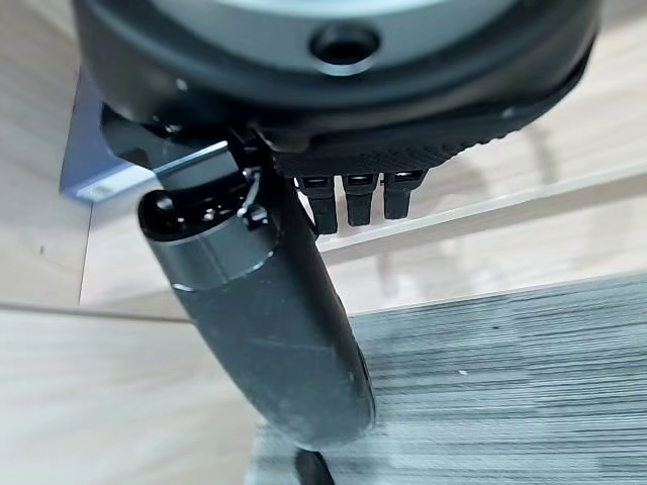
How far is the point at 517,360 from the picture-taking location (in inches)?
21.73

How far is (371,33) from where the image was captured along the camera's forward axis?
4.3 cm

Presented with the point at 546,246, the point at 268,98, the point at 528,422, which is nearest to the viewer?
the point at 268,98

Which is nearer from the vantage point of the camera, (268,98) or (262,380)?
(268,98)

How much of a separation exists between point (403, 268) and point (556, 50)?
0.163m

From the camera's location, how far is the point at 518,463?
515 millimetres

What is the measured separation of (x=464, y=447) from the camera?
0.548m

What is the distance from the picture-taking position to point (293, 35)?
4.3 cm

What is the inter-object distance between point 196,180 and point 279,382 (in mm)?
57

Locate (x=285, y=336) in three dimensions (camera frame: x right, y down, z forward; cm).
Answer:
(-0.9, 2.1, 7.7)

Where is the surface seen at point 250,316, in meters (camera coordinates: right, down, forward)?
(-0.017, 0.015, 0.072)

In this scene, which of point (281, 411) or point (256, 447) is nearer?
point (281, 411)

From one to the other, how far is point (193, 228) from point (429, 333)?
62.3cm

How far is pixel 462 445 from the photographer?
55.0cm

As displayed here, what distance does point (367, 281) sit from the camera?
8.39 inches

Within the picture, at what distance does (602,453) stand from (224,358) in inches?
26.52

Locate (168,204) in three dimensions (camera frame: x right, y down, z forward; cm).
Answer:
(-3.3, -1.0, 6.5)

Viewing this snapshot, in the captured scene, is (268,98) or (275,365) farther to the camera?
(275,365)

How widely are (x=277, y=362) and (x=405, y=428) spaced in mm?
615

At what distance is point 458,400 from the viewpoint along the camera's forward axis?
1.862ft

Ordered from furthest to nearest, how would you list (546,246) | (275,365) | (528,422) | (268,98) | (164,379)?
(528,422), (164,379), (546,246), (275,365), (268,98)

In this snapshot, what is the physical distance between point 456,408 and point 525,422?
10.9 centimetres

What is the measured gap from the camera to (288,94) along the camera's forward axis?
48 mm
